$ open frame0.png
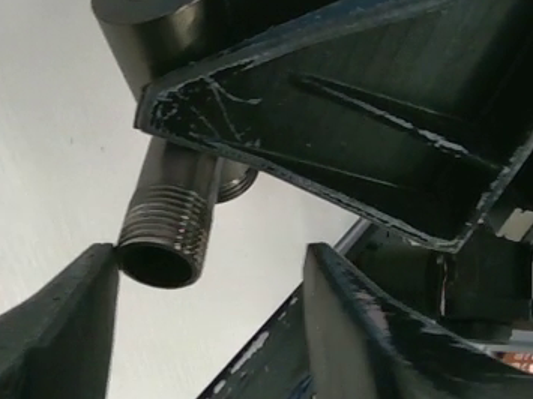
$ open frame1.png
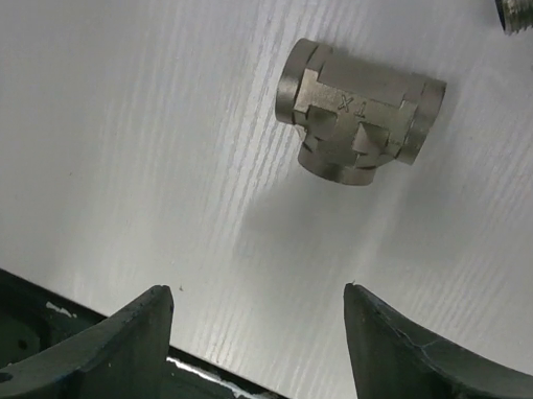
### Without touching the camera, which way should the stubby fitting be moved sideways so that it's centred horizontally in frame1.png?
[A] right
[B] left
B

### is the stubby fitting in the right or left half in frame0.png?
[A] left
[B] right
A

